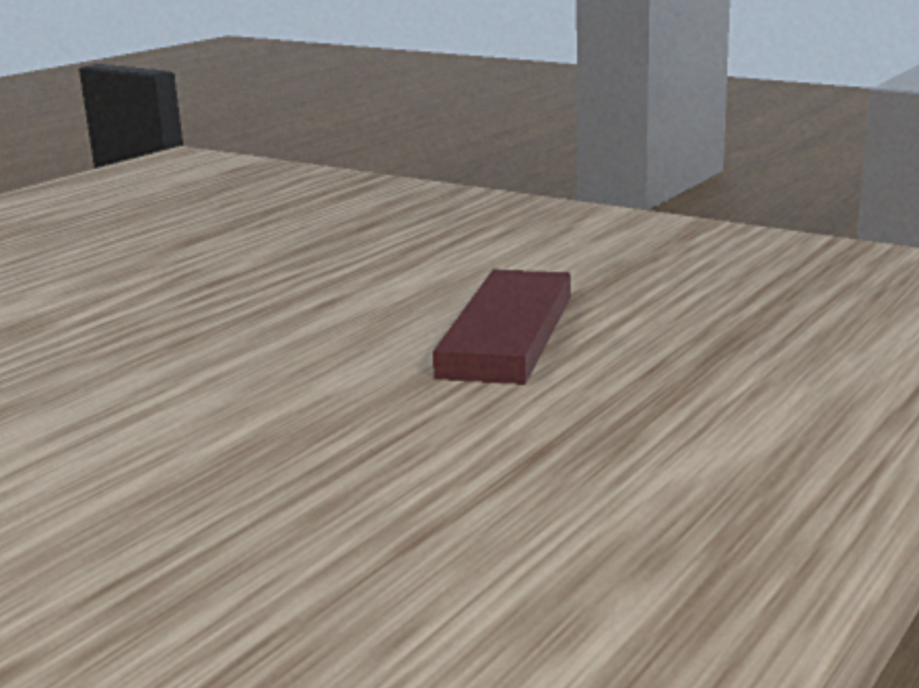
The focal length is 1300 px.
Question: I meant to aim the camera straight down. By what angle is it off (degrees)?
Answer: About 69°

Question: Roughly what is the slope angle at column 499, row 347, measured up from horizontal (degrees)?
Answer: About 2°

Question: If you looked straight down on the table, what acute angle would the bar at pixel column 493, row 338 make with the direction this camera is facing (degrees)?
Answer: About 15°

